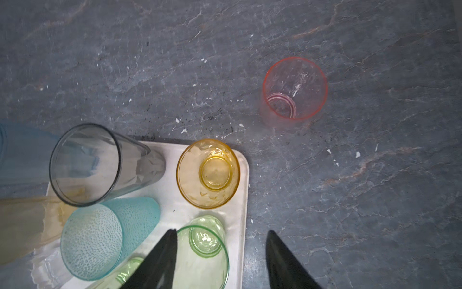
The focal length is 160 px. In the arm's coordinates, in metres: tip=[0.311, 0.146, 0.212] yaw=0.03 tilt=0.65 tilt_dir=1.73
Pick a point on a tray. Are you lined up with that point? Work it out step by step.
Tray: pixel (178, 212)
Where the gripper would land if lowered straight down: (230, 195)
Error right in the image ≈ -0.094 m
Error up in the image ≈ -0.027 m
Image right, in the arm's axes = (cos(yaw), sin(yaw)) = (cos(0.03), sin(0.03)) = (1.000, 0.030)
Image up, in the arm's axes = (-sin(yaw), cos(yaw)) = (-0.030, 1.000)
Move = error right * image right + error up * image up = -0.094 * (1.000, 0.030) + (-0.027) * (-0.030, 1.000) = (-0.093, -0.030) m
Goal = tip + move = (0.311, 0.146) + (-0.093, -0.030) = (0.218, 0.116) m
Length of the move = sqrt((-0.093)^2 + (-0.030)^2) = 0.098 m
Lined up (within 0.02 m)? 0.098 >= 0.02, so no
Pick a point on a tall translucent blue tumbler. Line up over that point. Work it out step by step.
Tall translucent blue tumbler: pixel (105, 230)
Where the gripper would land if lowered straight down: (230, 195)
Error right in the image ≈ -0.140 m
Error up in the image ≈ -0.024 m
Image right, in the arm's axes = (cos(yaw), sin(yaw)) = (cos(0.03), sin(0.03)) = (1.000, 0.030)
Image up, in the arm's axes = (-sin(yaw), cos(yaw)) = (-0.030, 1.000)
Move = error right * image right + error up * image up = -0.140 * (1.000, 0.030) + (-0.024) * (-0.030, 1.000) = (-0.139, -0.028) m
Goal = tip + move = (0.311, 0.146) + (-0.139, -0.028) = (0.172, 0.118) m
Length of the move = sqrt((-0.139)^2 + (-0.028)^2) = 0.142 m
Lined up to begin with (within 0.02 m)? 0.142 >= 0.02, so no
